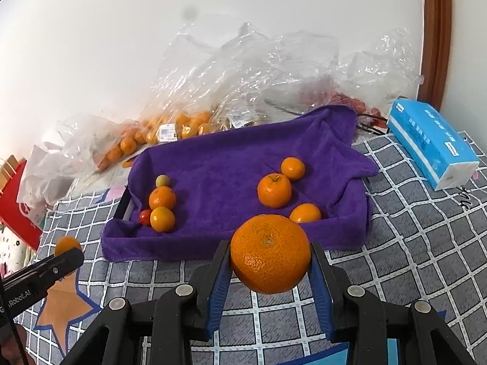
[INFO] width across the small orange at (275, 190): 4 cm
[INFO] the blue tissue pack depth: 22 cm
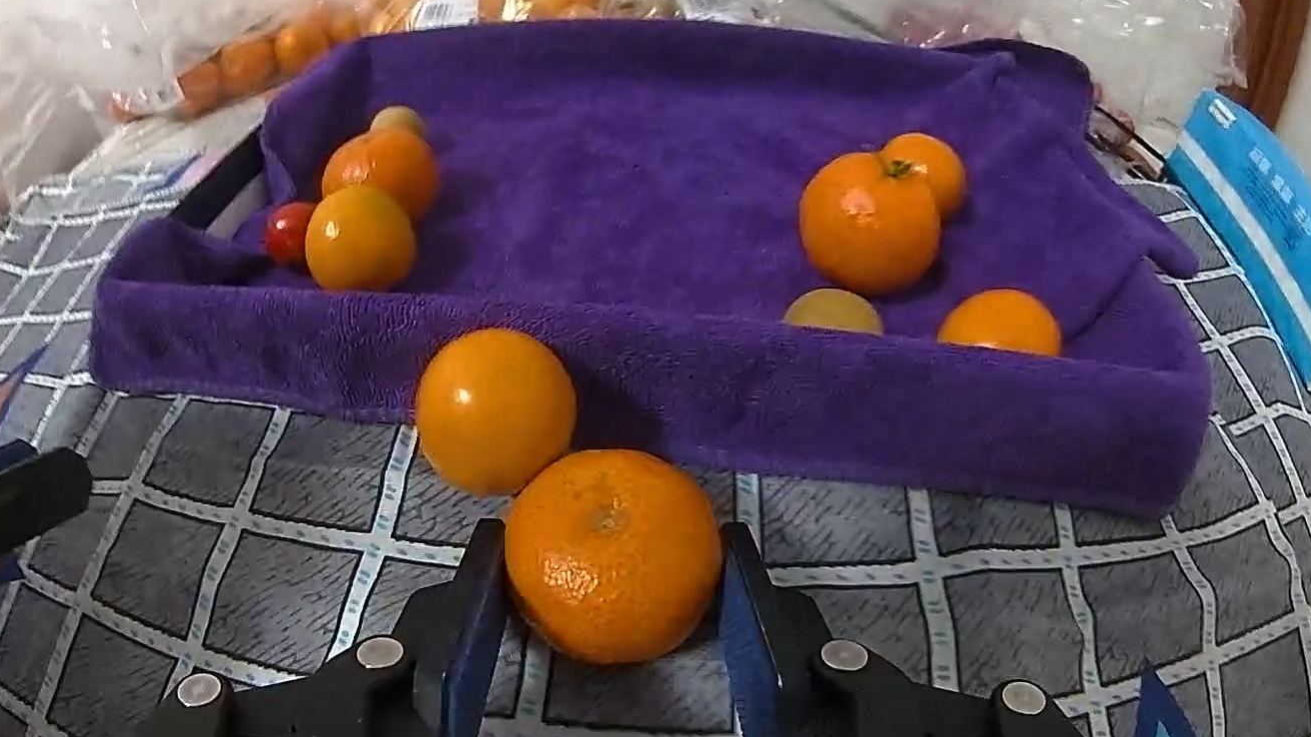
[INFO] width across the orange at (614, 550): 4 cm
[INFO] the orange at (614, 550) depth: 10 cm
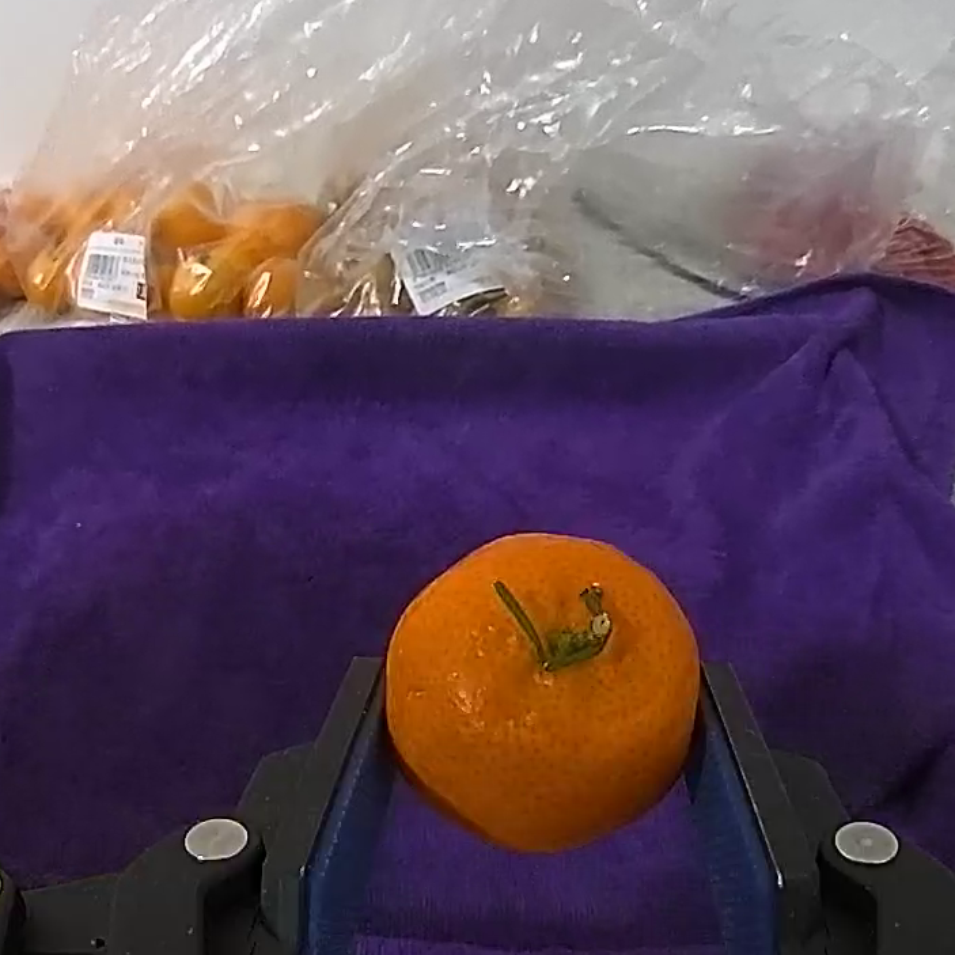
[INFO] the orange at (544, 663) depth: 10 cm
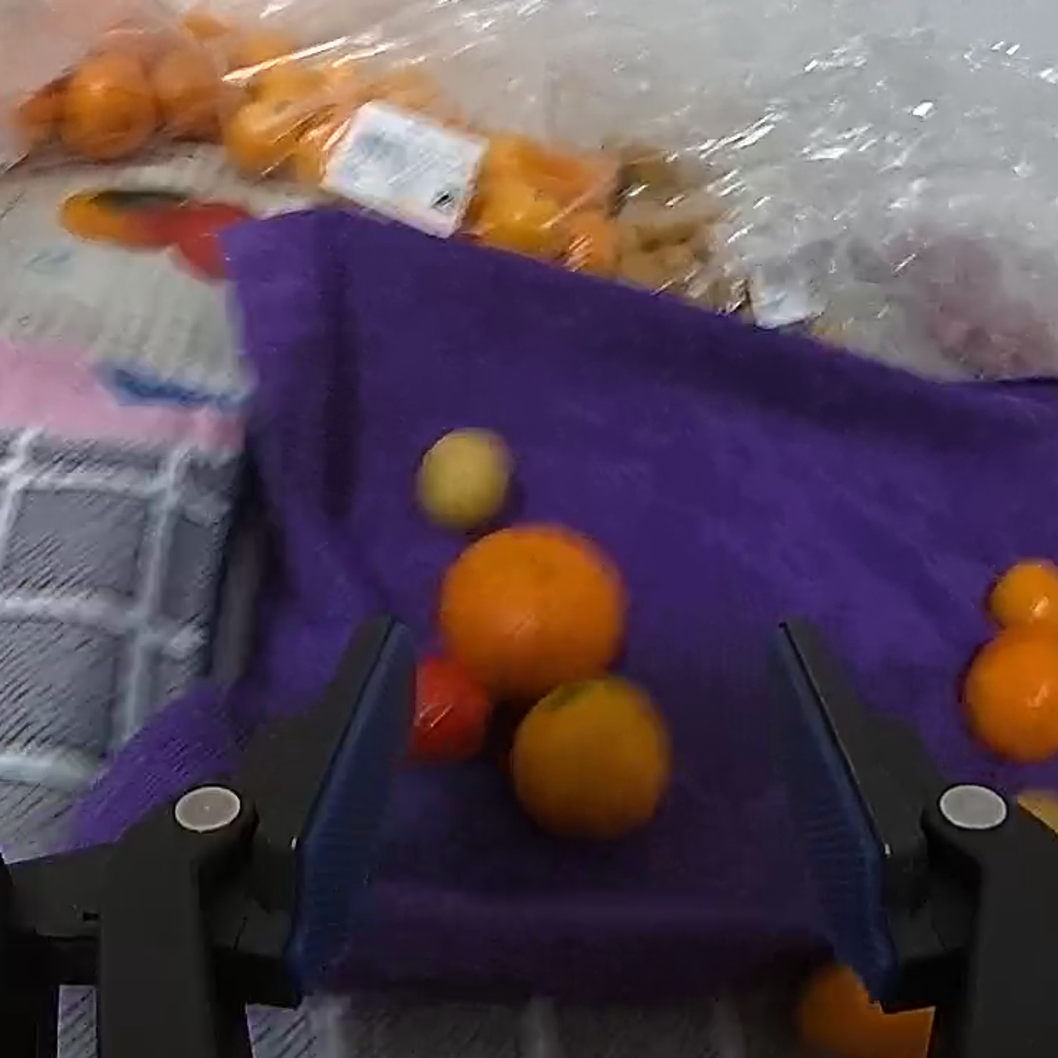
[INFO] the purple towel depth: 30 cm
